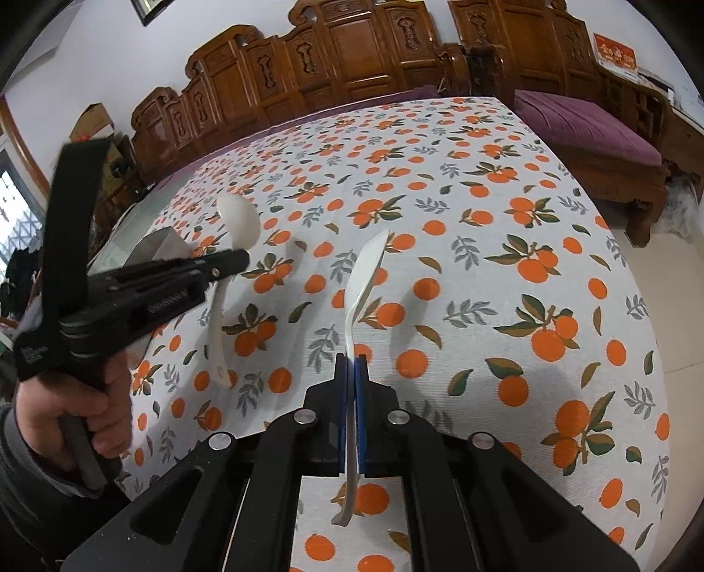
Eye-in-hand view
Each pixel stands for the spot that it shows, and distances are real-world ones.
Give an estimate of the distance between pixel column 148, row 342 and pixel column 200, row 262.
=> 20.6 centimeters
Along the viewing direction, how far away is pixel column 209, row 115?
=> 115.5 centimeters
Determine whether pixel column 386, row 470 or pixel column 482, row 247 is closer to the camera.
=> Pixel column 386, row 470
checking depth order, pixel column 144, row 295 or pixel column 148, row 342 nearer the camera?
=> Pixel column 144, row 295
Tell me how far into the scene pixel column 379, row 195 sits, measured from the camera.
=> 29.3 centimeters
